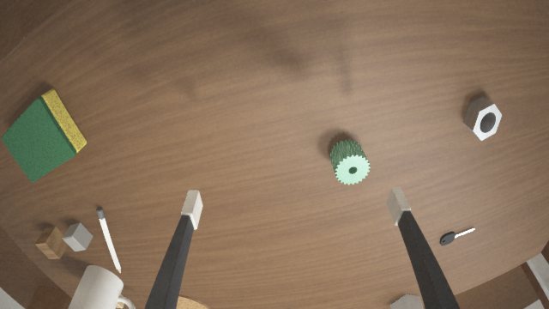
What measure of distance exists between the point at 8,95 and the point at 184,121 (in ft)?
0.685

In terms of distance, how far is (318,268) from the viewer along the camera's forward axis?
12.25 inches

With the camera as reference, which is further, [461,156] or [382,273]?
[382,273]

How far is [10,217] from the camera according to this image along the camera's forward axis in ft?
0.917

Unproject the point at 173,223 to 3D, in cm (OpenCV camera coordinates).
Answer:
(-10.6, 7.3, 26.6)

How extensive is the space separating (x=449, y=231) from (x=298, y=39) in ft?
0.965

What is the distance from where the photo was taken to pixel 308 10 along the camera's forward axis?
162 mm

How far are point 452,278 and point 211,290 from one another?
392mm

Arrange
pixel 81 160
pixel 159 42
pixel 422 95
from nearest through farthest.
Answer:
pixel 159 42 < pixel 422 95 < pixel 81 160

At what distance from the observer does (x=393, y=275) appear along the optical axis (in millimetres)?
332

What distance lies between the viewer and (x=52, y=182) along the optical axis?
239 millimetres

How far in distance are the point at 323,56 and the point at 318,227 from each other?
0.561ft

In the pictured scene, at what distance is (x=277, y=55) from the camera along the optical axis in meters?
0.179

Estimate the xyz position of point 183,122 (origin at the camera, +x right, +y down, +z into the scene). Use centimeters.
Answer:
(-7.2, -2.5, 20.5)

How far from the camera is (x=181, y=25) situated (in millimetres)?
165

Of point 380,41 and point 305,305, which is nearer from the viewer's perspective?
point 380,41

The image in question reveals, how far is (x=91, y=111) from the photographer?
0.643 ft
